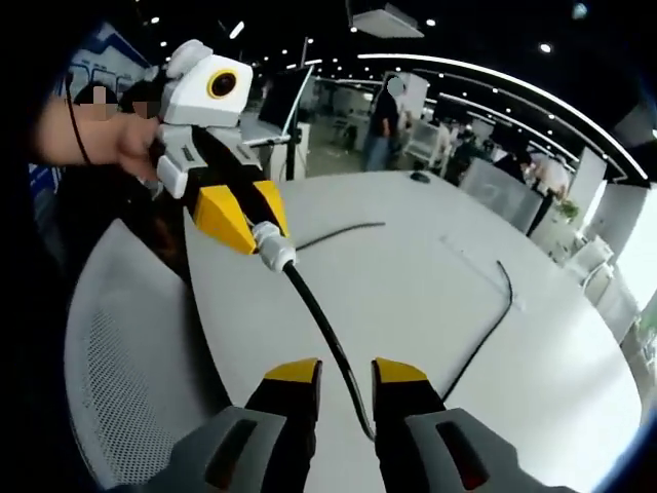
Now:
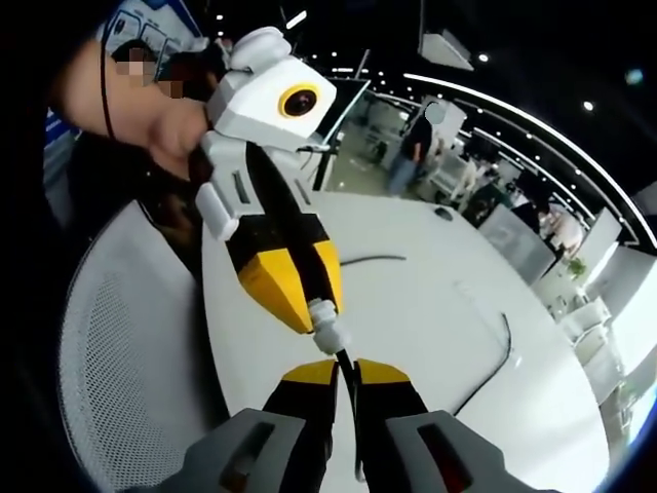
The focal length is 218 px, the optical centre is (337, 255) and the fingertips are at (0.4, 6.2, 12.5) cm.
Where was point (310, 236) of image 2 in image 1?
[250, 178]
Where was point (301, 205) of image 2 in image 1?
[242, 161]
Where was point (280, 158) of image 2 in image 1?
[221, 133]
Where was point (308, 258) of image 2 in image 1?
[249, 195]
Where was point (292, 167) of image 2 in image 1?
[233, 138]
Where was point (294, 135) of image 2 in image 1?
[227, 112]
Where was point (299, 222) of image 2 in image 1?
[240, 171]
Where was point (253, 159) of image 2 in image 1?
[198, 137]
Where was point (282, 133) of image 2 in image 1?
[217, 112]
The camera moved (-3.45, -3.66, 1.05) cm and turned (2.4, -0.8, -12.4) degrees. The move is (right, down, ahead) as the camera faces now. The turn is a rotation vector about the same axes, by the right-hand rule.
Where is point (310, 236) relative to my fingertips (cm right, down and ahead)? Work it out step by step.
In image 1: (250, 178)
Lens distortion: too large to triangulate
Depth ≈ 13.4 cm
Right of the camera = (x - centre x) * depth / focal length = (310 - 337) * 13.4 / 218 = -1.7 cm
Down from the camera = (y - centre y) * depth / focal length = (236 - 255) * 13.4 / 218 = -1.2 cm
Offset = (right, down, depth) - fingertips = (-1.7, -1.2, 13.4) - (0.4, 6.2, 12.5) = (-2.1, -7.4, 0.9) cm
Would the fingertips close on that exact spot? no
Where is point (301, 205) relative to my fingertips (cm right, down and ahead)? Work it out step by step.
In image 1: (242, 161)
Lens distortion: too large to triangulate
Depth ≈ 14.3 cm
Right of the camera ≈ -2.5 cm
Down from the camera ≈ -3.4 cm
Offset = (right, down, depth) - fingertips = (-2.5, -3.4, 14.3) - (0.4, 6.2, 12.5) = (-2.9, -9.6, 1.8) cm
Would the fingertips close on that exact spot? no
